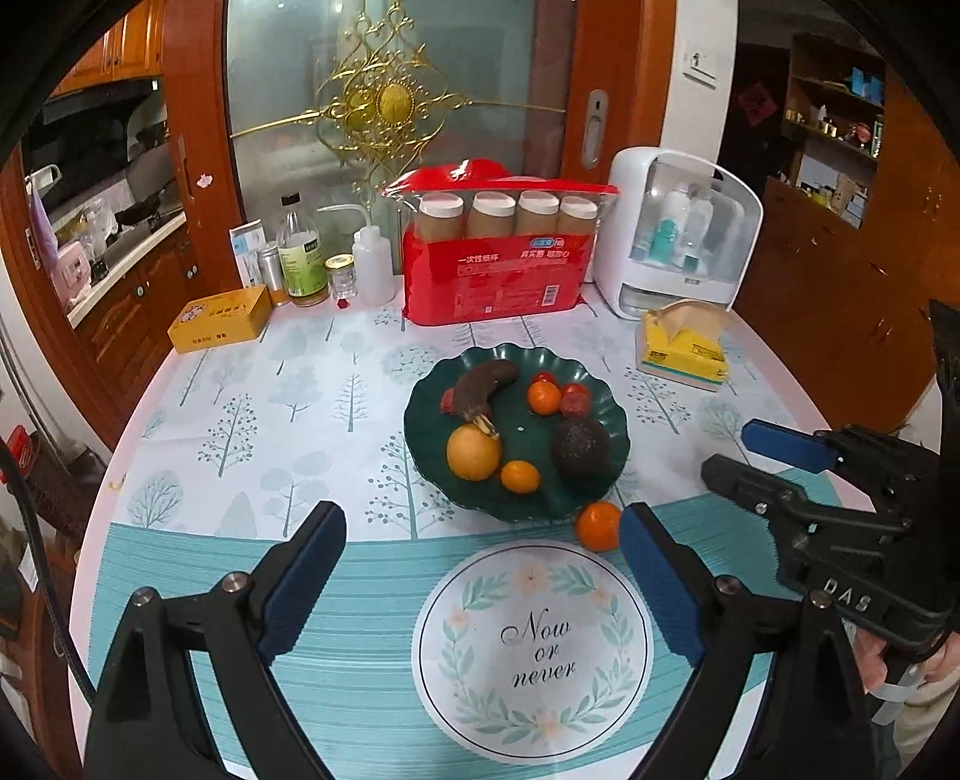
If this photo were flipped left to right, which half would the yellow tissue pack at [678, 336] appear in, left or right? Left
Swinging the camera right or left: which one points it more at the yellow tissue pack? Right
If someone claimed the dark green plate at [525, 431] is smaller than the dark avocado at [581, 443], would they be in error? Yes
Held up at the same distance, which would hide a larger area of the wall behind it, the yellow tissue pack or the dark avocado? The yellow tissue pack
